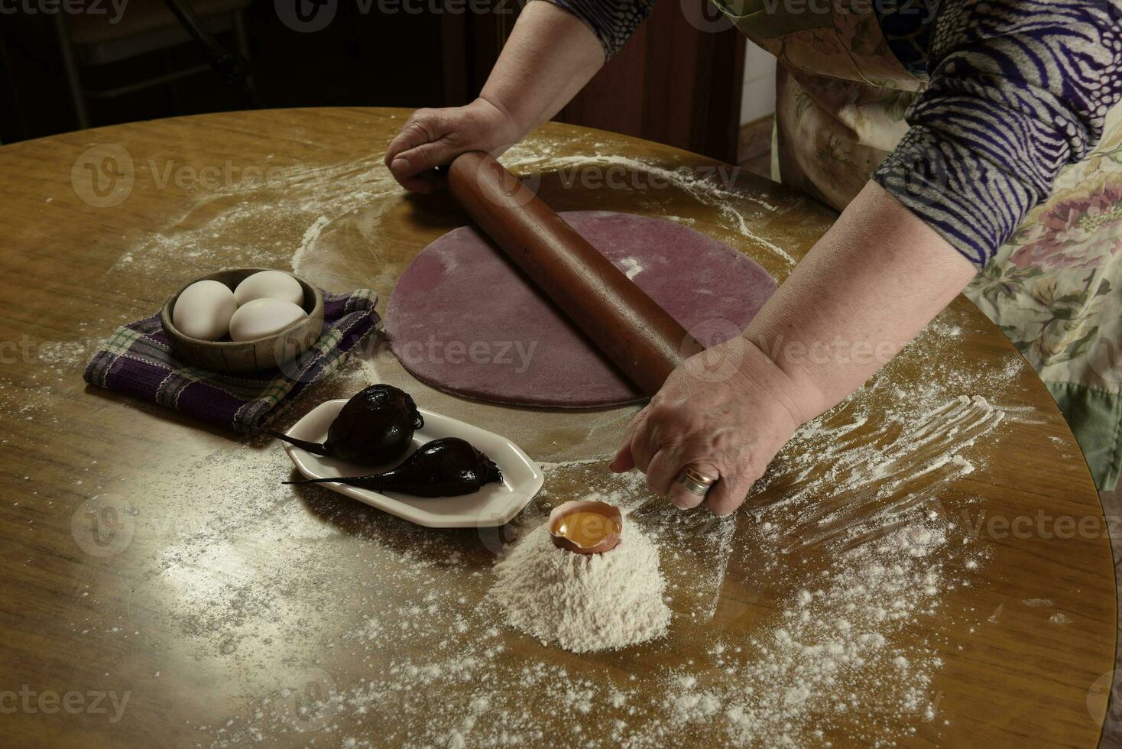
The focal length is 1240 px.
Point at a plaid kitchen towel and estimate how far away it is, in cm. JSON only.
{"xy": [218, 390], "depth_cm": 100.1}
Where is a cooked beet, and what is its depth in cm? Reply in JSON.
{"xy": [431, 471], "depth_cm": 90.4}
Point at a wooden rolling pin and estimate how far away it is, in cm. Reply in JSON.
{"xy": [571, 273], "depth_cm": 110.7}
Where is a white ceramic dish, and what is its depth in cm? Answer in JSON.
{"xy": [426, 507], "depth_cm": 90.8}
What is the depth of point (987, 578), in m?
0.870
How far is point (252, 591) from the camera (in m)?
0.853
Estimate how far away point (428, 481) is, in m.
0.905
